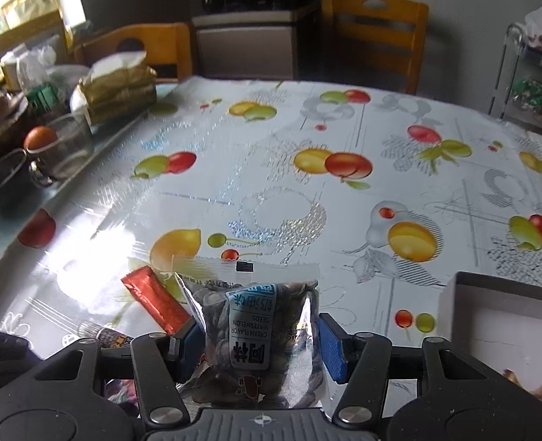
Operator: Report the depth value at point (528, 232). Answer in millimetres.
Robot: Somewhere near 299 millimetres.
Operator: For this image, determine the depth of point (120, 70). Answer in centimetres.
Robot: That's 51.7 centimetres.
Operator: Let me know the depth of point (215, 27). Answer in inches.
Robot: Roughly 41.2 inches from the viewpoint.
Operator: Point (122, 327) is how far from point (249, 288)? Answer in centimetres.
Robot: Straight line: 19.2 centimetres.
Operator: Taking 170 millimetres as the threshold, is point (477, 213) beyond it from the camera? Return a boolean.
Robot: True
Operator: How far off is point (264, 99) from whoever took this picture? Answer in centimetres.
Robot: It's about 55.6 centimetres away.
